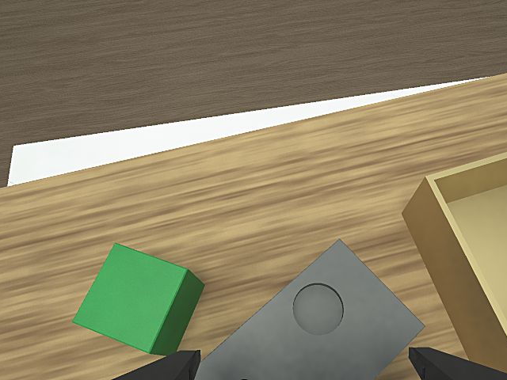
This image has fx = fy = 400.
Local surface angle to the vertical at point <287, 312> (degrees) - 90 degrees
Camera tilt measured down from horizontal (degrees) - 65 degrees
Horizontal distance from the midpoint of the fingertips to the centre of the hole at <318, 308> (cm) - 3.0 centimetres
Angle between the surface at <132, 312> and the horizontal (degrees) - 0 degrees
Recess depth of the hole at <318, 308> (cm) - 0.6 centimetres
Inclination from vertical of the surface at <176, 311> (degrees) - 0 degrees
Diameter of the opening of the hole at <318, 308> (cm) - 3.1 centimetres
